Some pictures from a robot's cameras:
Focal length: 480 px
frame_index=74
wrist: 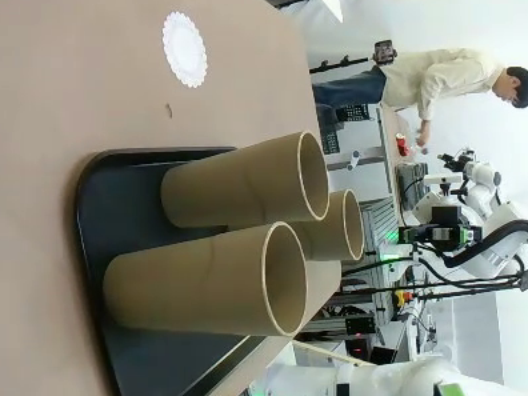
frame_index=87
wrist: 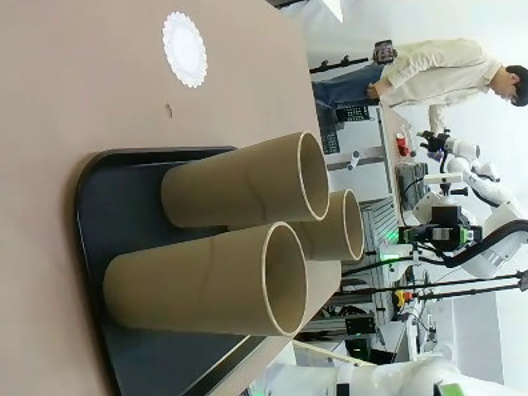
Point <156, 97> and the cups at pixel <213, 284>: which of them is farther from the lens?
point <156, 97>
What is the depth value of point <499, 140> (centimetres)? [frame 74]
309.6
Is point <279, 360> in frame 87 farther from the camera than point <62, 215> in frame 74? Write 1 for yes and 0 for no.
1
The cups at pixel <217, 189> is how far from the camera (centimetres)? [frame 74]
45.2
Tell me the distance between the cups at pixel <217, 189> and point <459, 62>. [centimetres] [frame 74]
218.0
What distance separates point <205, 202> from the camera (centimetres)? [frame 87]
46.5
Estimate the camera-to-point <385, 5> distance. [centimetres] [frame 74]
319.1
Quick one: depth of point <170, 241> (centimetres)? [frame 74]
48.9
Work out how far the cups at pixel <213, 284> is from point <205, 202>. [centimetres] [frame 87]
14.2
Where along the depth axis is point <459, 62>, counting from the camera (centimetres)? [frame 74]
225.1
